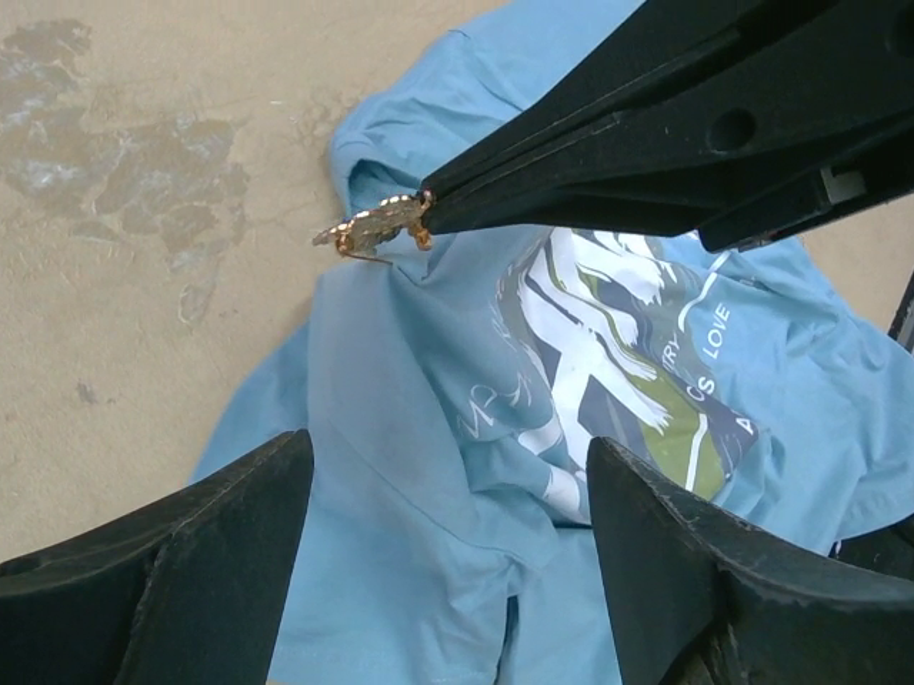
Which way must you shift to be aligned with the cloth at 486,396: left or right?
right
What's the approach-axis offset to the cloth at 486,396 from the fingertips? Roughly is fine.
9 cm
